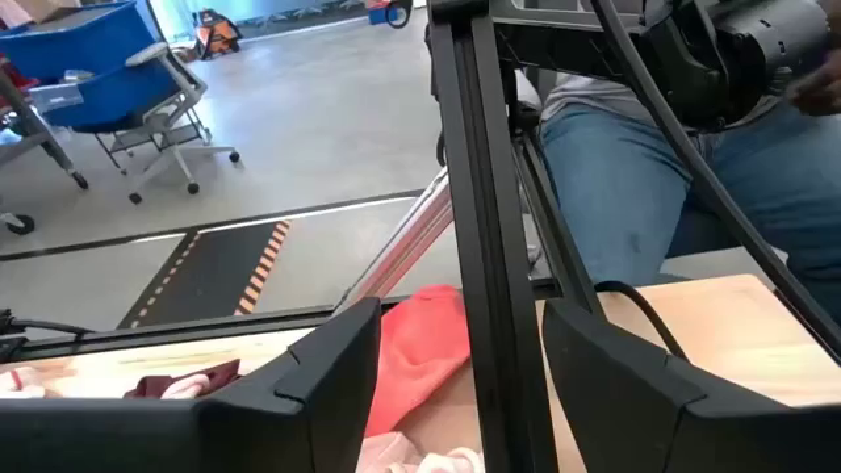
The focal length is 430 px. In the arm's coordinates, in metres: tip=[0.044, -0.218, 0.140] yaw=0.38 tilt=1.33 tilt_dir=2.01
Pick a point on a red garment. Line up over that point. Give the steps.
Red garment: at (425, 343)
Going straight down, the gripper lands at: (468, 332)
Error right in the picture ≈ -0.037 m
Error up in the picture ≈ 0.101 m, after correcting for the viewing angle (in raw pixels, the point is below the landing spot)
Picture right, in the arm's axes = (cos(yaw), sin(yaw)) = (cos(0.38), sin(0.38)) = (0.929, 0.371)
Picture up, in the arm's axes = (-sin(yaw), cos(yaw)) = (-0.371, 0.929)
Move = error right × picture right + error up × picture up = -0.037 × (0.929, 0.371) + 0.101 × (-0.371, 0.929) = (-0.072, 0.080) m
Target = tip + move = (0.044, -0.218) + (-0.072, 0.080) = (-0.028, -0.138) m
Length of the move = √((-0.072)² + 0.080²) = 0.108 m
Already lined up (within 0.02 m)? 0.108 ≥ 0.02, so no
